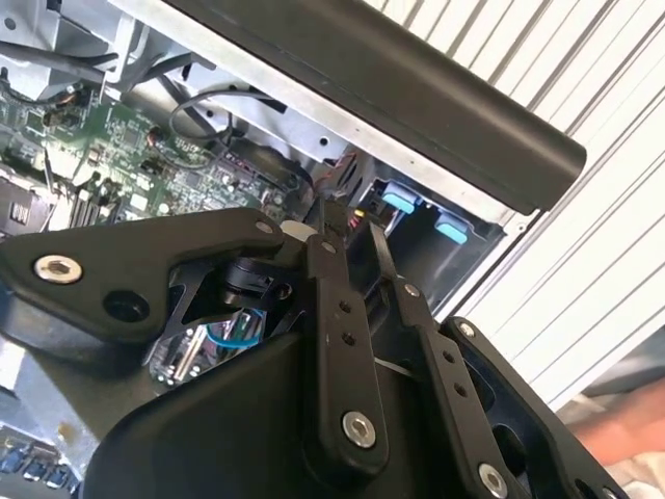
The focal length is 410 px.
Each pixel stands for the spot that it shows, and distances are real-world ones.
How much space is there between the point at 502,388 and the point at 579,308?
0.374m

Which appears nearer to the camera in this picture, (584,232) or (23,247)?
(23,247)

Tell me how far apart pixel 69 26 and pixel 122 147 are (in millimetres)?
119

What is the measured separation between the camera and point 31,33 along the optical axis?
0.226 m

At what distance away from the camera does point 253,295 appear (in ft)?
0.367

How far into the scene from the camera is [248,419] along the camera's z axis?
6.6cm

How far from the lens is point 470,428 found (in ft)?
0.244

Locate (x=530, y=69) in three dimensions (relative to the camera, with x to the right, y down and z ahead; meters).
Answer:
(0.154, -0.139, 0.316)

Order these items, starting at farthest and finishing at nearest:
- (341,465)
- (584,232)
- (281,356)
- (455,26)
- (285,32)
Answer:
(584,232) > (455,26) > (285,32) > (281,356) > (341,465)

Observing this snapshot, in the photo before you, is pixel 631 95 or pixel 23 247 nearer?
pixel 23 247

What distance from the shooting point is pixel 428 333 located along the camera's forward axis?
10.0 cm

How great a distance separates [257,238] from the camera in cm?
10.7

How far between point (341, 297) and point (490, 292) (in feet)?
1.158

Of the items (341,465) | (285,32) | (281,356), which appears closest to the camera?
(341,465)

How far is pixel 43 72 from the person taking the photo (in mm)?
238

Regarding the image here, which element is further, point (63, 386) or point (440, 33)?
point (440, 33)

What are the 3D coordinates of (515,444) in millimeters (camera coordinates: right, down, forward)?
(42, 45, 93)

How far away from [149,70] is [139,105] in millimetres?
136

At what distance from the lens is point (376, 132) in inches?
6.90

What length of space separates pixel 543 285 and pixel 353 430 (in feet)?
1.296

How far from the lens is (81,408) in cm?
6.1

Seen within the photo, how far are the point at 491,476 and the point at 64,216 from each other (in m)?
0.413

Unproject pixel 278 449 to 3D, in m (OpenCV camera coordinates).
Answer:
(-0.008, 0.031, 0.064)
